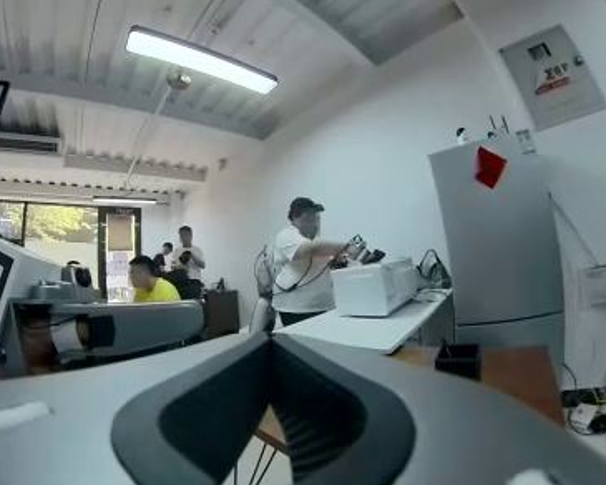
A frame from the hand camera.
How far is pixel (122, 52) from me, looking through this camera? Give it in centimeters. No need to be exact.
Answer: 142
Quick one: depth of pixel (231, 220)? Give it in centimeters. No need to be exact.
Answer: 374
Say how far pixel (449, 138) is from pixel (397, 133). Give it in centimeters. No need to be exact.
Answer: 43
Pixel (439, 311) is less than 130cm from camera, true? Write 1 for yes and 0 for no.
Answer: 0
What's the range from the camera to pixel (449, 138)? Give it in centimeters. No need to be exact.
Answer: 166
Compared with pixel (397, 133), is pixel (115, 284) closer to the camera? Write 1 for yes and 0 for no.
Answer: 0
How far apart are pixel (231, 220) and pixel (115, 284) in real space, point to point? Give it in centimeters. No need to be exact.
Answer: 305
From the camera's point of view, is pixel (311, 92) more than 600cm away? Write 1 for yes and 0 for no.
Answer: 0
